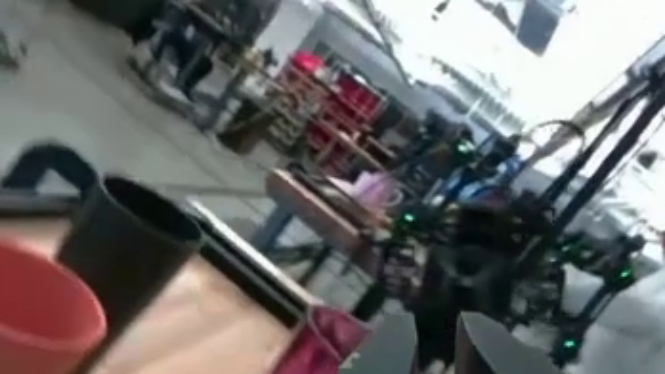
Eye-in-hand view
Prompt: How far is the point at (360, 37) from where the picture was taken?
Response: 5.29 m.

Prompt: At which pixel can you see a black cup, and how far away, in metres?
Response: (127, 250), 0.38 m

